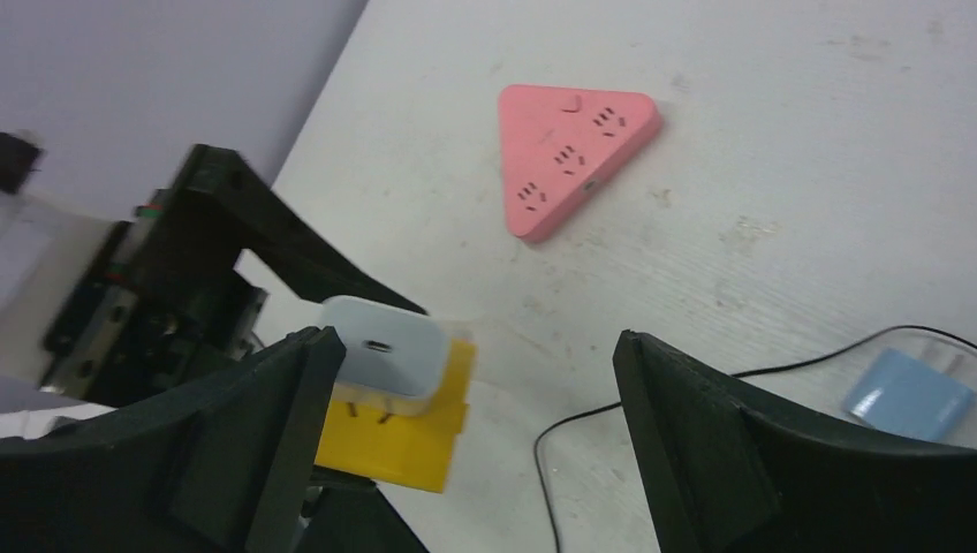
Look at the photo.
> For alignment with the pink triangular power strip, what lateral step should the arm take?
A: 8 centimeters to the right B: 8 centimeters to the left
A: 8 centimeters to the right
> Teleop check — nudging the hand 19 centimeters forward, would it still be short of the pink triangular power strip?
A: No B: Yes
B: Yes
